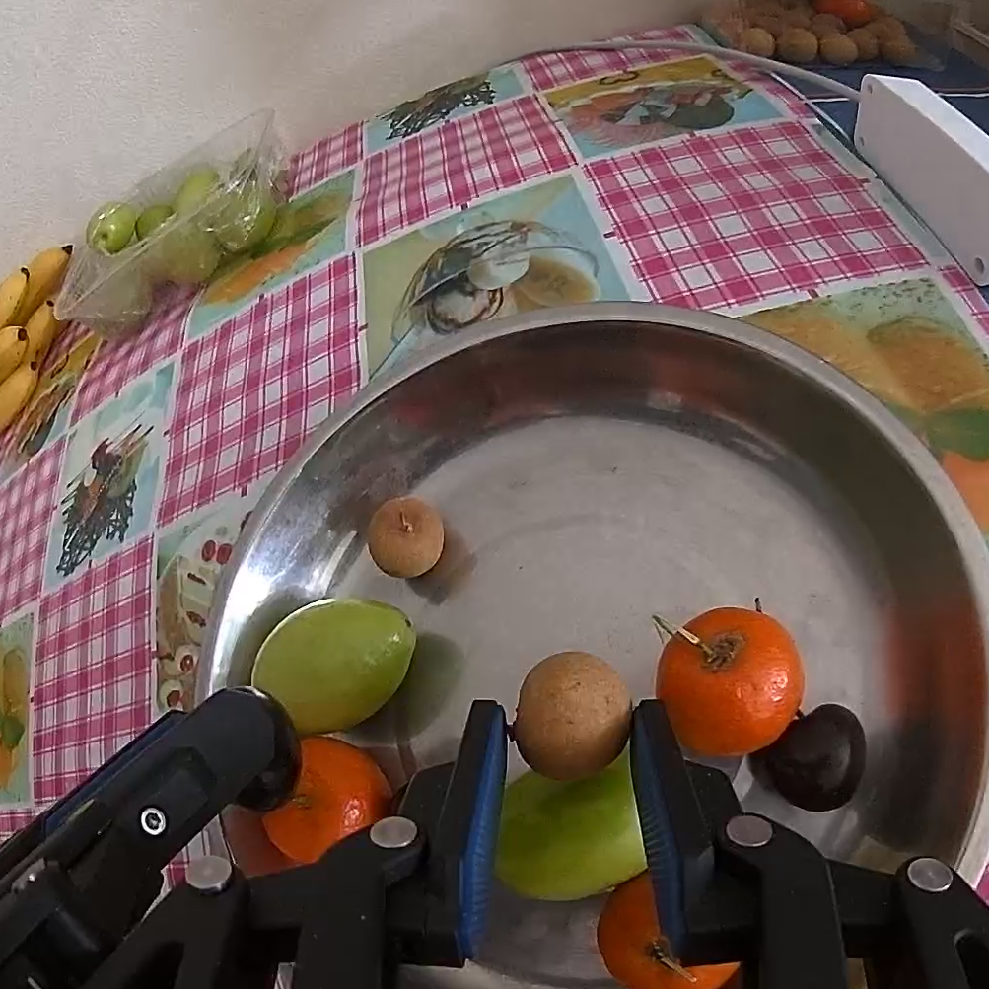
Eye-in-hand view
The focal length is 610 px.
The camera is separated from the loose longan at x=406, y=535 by 18 centimeters.
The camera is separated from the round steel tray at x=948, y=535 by 13 centimeters.
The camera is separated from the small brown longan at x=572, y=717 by 11 centimeters.
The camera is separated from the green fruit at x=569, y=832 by 13 centimeters.
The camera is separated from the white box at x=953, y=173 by 17 centimeters.
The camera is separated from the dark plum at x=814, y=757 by 13 centimeters.
